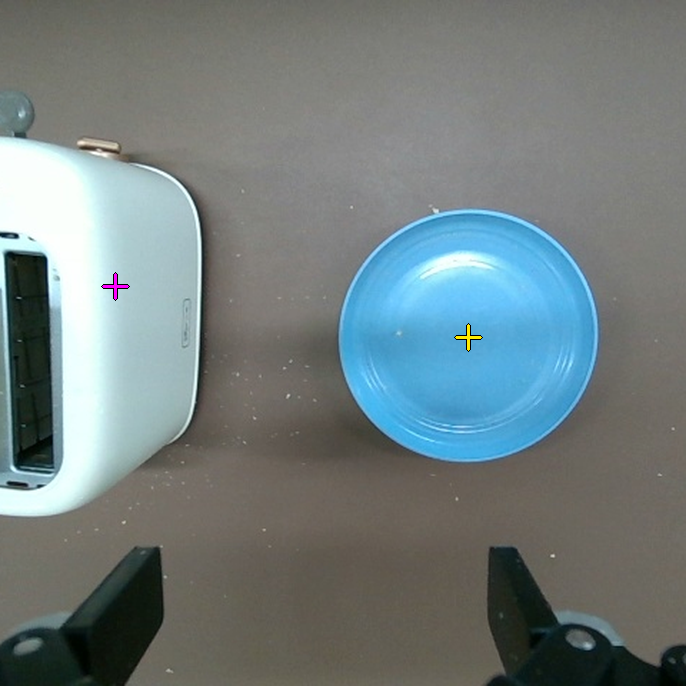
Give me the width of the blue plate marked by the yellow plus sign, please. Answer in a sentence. That'd be about 0.198 m.
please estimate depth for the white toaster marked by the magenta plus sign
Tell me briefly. Close to 0.316 m.
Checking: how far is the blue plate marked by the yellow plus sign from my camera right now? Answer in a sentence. I'd estimate 0.447 m.
